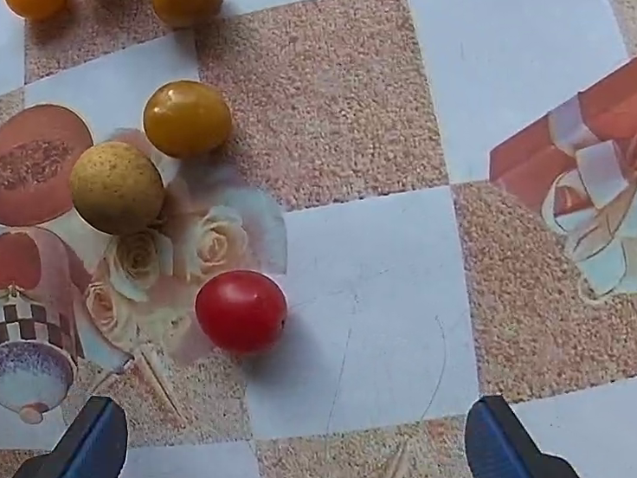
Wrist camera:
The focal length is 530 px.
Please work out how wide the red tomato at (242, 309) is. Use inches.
Best guess: 0.9 in.
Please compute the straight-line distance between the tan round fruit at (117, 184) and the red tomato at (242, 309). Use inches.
Straight line: 1.8 in.
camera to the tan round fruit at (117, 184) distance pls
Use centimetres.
The tan round fruit at (117, 184) sits about 13.3 cm away.
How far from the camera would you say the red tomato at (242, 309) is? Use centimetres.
It's 13.2 cm away.
